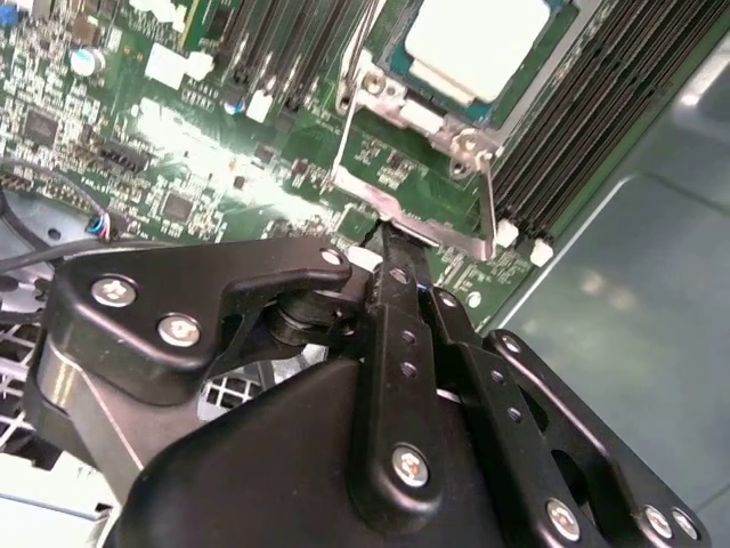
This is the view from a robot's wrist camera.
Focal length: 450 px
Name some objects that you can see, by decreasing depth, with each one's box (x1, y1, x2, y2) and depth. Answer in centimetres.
1. black memory slot: [495, 2, 639, 208]; 19.8 cm
2. green circuit board: [0, 0, 532, 330]; 19.2 cm
3. black memory slot: [511, 9, 671, 219]; 18.8 cm
4. black memory slot: [541, 2, 730, 226]; 17.5 cm
5. black memory slot: [285, 0, 349, 112]; 17.3 cm
6. black memory slot: [265, 0, 316, 95]; 16.9 cm
7. black memory slot: [234, 0, 287, 86]; 16.7 cm
8. black memory slot: [217, 0, 257, 67]; 16.2 cm

